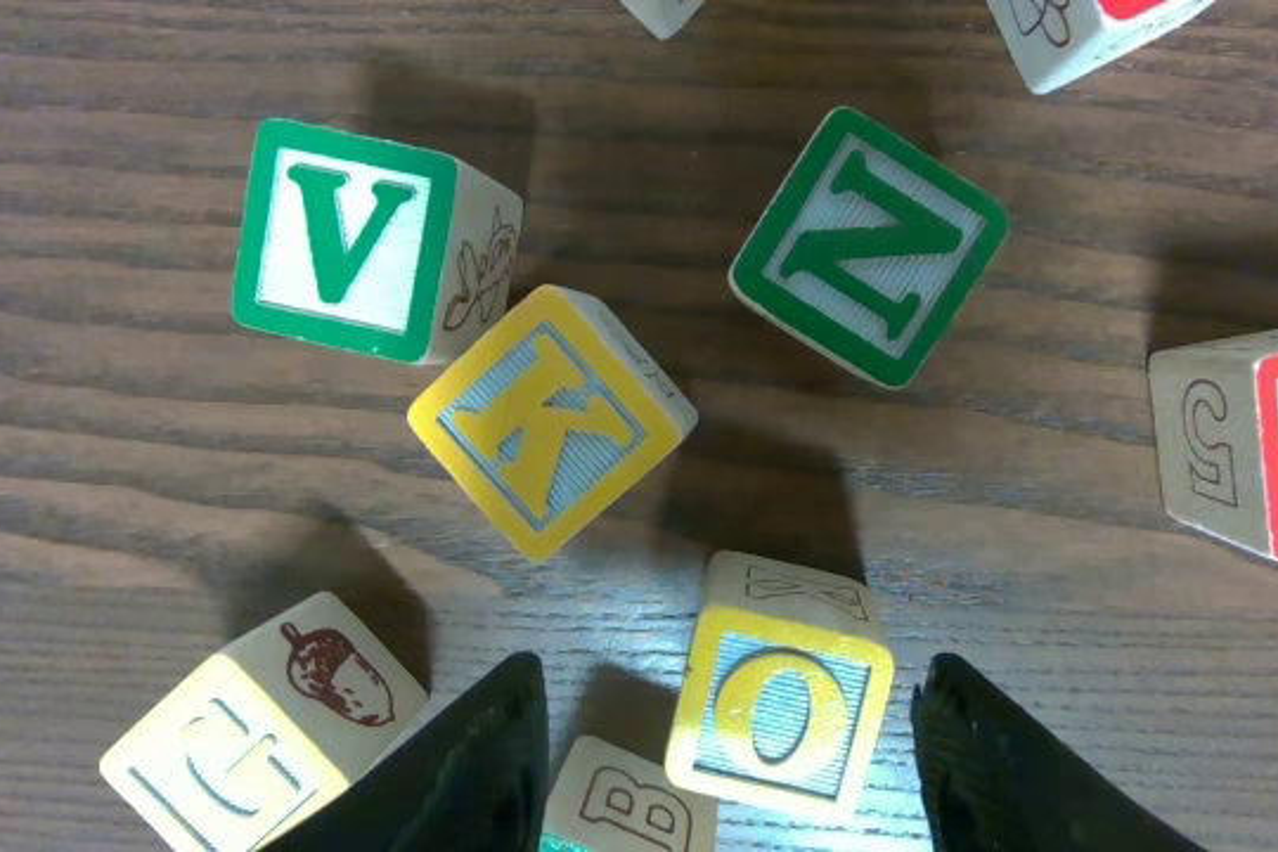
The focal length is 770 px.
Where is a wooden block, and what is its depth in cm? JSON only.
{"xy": [554, 415], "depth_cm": 11.0}
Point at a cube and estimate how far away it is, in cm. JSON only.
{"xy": [791, 659], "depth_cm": 11.3}
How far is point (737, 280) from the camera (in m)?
0.107
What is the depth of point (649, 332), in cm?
13.9
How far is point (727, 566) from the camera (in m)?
0.132
